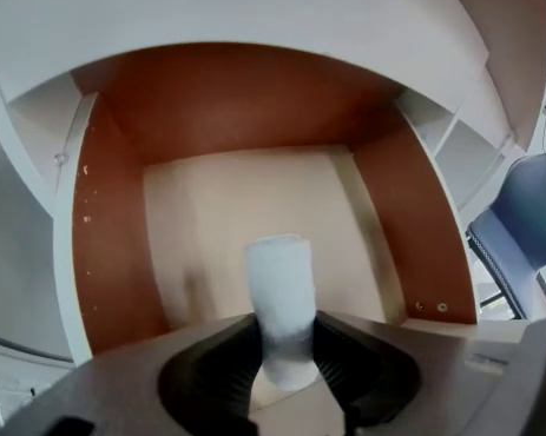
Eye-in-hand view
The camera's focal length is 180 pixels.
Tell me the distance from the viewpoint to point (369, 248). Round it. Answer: about 21 cm
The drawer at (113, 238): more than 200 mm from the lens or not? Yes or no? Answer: no
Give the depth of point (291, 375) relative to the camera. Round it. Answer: about 9 cm
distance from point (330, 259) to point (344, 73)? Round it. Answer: about 18 cm
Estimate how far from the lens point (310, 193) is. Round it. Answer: about 20 cm
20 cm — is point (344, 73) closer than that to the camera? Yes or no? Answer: yes
